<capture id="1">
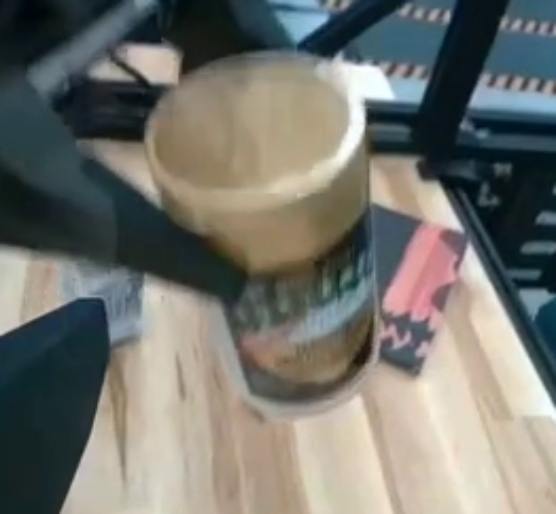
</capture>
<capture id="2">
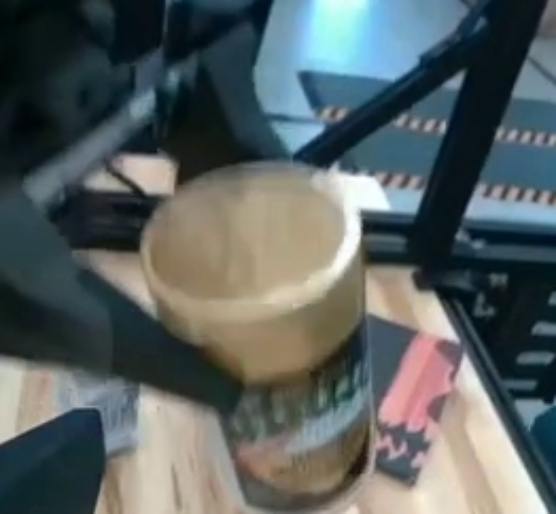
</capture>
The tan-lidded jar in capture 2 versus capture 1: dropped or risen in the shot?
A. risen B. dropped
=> B
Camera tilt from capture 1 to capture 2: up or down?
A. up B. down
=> A
